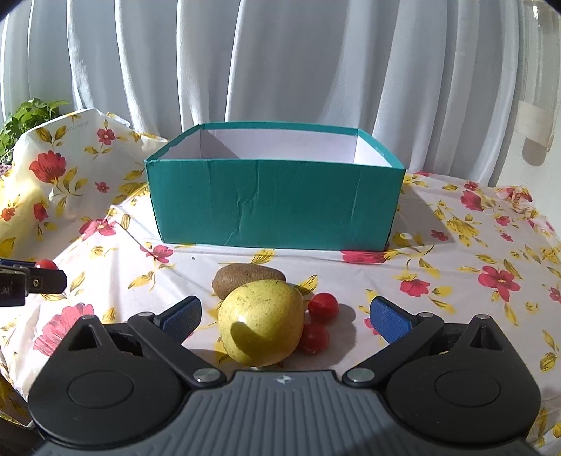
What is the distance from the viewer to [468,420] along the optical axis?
3.3 cm

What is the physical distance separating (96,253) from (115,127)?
0.313 m

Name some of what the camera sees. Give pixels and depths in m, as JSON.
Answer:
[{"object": "yellow apple", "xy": [261, 324], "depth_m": 0.161}]

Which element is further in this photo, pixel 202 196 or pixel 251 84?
pixel 251 84

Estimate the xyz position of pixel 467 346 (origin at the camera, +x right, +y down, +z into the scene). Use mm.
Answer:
(57, 34, 61)

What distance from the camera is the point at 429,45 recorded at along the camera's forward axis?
391 millimetres

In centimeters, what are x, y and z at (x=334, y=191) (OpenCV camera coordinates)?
(5.2, -4.6, 26.5)

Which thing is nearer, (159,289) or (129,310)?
(129,310)

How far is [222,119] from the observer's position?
54.1 cm

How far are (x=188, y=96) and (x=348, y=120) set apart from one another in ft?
1.186

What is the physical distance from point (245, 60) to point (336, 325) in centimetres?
50.7

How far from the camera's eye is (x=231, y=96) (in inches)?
19.24

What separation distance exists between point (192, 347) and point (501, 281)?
0.384 meters

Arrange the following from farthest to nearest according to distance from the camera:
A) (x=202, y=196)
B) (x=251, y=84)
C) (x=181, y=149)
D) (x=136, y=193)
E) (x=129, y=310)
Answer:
(x=251, y=84), (x=136, y=193), (x=181, y=149), (x=202, y=196), (x=129, y=310)

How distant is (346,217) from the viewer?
0.928 feet

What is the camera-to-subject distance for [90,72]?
43.8cm

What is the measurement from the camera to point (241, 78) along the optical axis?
1.529 feet

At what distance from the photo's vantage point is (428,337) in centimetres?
7.0
